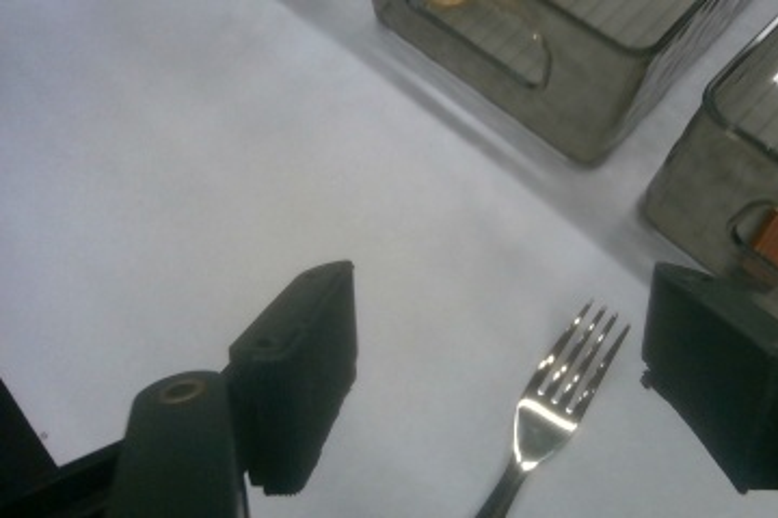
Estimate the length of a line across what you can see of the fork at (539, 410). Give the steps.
Actual size ~ 2.4 cm
Opposite edges: (519, 400), (574, 429)
Size in the image = sqrt((574 - 519)**2 + (429 - 400)**2) = 62 px
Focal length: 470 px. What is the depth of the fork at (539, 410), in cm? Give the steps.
Depth = focal length * actual size / size in the image = 470 * 2.4 / 62 = 18.2 cm
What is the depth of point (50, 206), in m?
0.226
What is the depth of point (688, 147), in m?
0.159
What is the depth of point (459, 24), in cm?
25.0
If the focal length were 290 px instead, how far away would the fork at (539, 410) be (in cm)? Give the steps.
Depth = focal length * actual size / size in the image = 290 * 2.4 / 62 = 11.2 cm
